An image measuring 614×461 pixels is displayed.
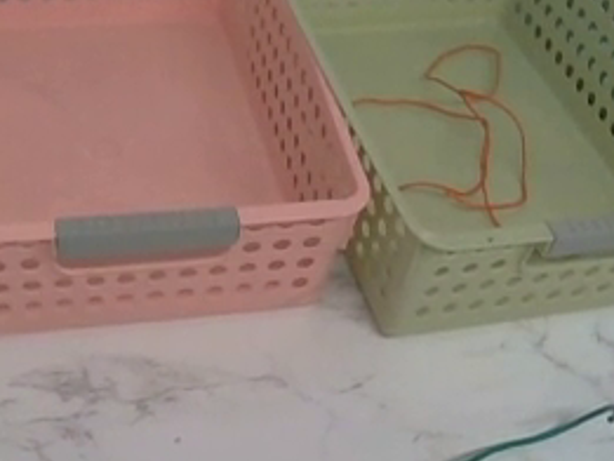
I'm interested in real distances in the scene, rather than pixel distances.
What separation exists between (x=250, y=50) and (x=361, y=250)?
0.171m

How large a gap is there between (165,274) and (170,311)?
3.6 centimetres

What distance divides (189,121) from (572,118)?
0.250 meters

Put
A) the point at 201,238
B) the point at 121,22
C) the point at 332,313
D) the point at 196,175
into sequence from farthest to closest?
1. the point at 121,22
2. the point at 196,175
3. the point at 332,313
4. the point at 201,238

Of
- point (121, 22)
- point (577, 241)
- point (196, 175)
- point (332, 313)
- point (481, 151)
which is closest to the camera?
point (577, 241)

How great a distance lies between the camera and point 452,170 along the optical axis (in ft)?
1.887

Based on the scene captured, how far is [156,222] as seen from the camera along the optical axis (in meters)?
0.397

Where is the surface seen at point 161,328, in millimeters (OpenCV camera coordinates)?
(-74, 50, 460)

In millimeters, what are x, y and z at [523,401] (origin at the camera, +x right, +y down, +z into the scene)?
(107, 86, 464)

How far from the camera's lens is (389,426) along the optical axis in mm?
440

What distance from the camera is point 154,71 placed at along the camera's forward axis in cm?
60.2

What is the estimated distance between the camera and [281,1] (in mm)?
537

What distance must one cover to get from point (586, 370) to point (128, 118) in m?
0.300

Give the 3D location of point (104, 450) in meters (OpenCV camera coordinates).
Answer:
(-0.092, 0.100, 0.403)

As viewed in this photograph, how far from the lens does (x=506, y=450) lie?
44.2cm

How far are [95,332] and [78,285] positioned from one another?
0.134 ft

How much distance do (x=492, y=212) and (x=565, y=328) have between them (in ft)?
0.272

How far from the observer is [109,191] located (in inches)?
20.44

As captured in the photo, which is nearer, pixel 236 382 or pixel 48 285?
pixel 48 285

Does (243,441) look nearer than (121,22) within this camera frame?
Yes

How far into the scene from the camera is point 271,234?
1.391 ft

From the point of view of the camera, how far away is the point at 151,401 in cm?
42.7

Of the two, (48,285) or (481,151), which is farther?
(481,151)
